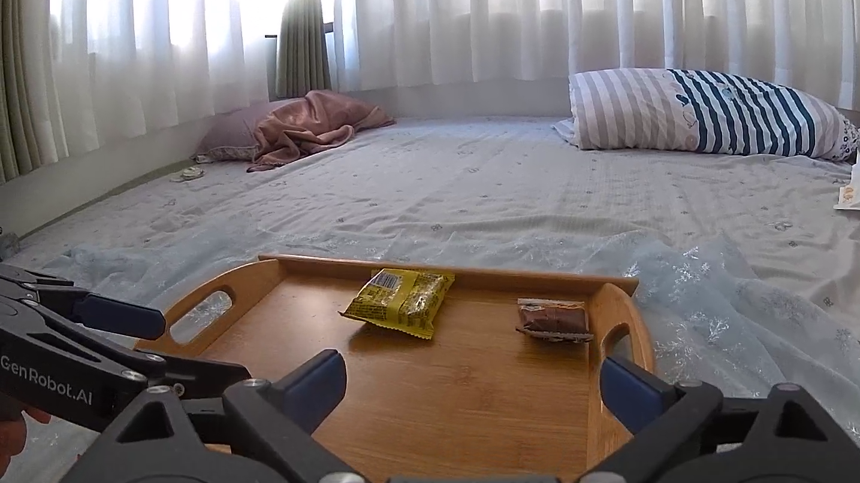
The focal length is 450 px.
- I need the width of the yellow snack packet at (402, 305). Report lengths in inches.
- In reality, the yellow snack packet at (402, 305) is 2.6 in wide.
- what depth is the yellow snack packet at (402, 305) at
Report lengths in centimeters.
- In this image, the depth of the yellow snack packet at (402, 305) is roughly 34.1 cm.
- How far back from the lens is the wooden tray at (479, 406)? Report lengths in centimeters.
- The wooden tray at (479, 406) sits 26.2 cm from the camera.
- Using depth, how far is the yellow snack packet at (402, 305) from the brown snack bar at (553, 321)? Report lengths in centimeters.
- As the crow flies, the yellow snack packet at (402, 305) to the brown snack bar at (553, 321) is 11.6 cm.
